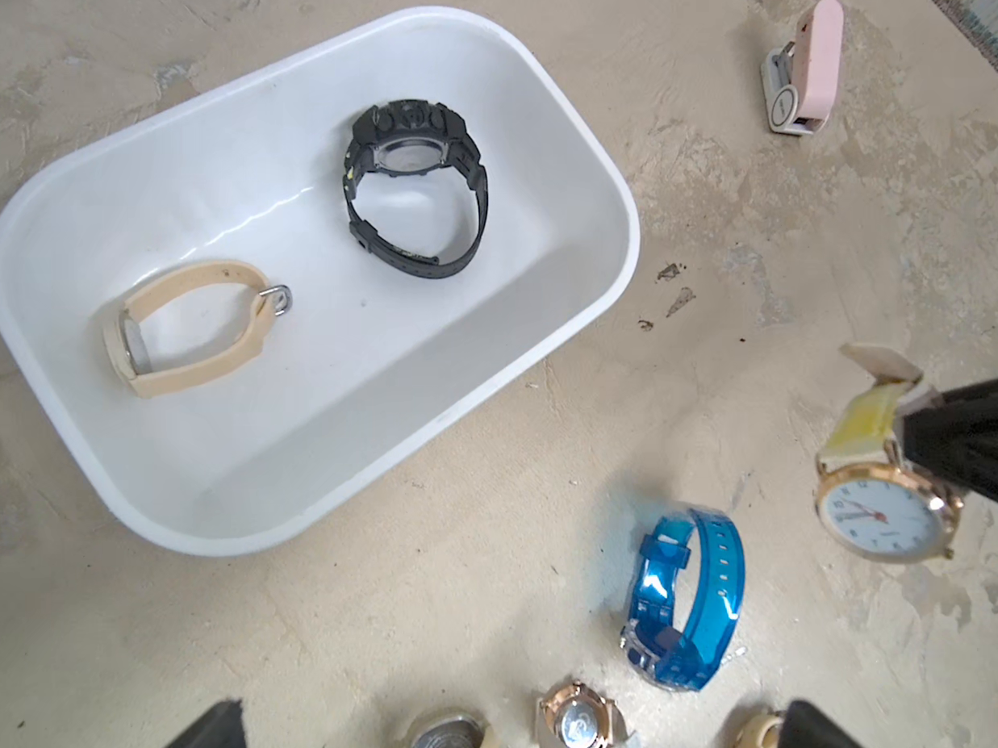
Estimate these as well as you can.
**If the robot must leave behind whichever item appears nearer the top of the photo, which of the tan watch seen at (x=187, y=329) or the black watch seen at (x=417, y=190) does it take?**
the tan watch

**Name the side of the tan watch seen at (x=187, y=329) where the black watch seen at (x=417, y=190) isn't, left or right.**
left

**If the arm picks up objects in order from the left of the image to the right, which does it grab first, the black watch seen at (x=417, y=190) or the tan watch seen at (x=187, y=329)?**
the tan watch

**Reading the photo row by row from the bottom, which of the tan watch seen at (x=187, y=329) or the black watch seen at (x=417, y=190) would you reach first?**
the tan watch

